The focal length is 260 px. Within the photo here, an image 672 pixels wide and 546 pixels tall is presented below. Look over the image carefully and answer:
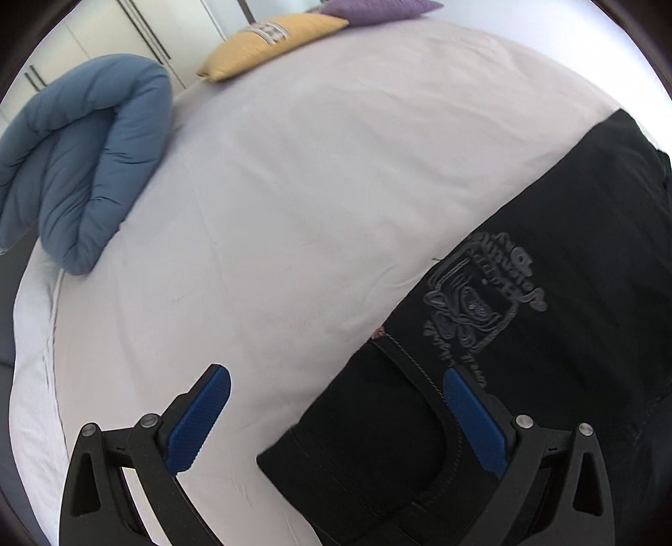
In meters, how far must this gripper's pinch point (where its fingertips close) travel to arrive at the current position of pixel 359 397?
0.030

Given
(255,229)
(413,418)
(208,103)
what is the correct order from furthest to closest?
(208,103)
(255,229)
(413,418)

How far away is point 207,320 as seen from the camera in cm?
21.0

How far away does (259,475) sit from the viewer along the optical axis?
0.494ft

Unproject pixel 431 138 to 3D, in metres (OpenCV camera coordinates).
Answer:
(0.100, -0.156, 0.226)

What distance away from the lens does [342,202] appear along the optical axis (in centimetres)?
22.0

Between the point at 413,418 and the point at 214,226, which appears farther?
the point at 214,226

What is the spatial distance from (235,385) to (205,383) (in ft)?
0.342

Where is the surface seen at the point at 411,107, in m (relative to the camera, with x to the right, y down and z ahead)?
(0.094, -0.224, 0.254)

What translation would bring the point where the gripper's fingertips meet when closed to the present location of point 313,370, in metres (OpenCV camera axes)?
(-0.015, 0.022, 0.043)

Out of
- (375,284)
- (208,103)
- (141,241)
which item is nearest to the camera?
(375,284)

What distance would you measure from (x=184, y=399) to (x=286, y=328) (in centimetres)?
11.5

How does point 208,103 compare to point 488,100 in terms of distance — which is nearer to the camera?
point 488,100

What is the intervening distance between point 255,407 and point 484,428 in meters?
0.159

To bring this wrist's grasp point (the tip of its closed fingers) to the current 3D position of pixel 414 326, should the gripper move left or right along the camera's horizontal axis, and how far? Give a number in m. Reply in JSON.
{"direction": "right", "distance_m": 0.045}

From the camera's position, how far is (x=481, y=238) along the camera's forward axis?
139 millimetres

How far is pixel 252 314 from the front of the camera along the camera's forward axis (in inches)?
7.90

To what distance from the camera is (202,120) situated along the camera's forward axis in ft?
1.329

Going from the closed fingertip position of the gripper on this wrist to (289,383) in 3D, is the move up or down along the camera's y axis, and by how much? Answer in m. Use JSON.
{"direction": "down", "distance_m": 0.033}

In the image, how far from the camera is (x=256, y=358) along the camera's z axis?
0.612 feet

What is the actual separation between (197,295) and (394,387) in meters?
0.194

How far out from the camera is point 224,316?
8.15 inches

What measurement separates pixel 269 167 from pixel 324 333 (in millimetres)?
201

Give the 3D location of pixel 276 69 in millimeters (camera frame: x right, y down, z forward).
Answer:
(-136, -508, 431)

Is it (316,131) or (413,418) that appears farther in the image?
(316,131)

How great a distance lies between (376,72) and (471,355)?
1.429 feet

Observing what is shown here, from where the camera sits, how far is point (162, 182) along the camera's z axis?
1.114 ft
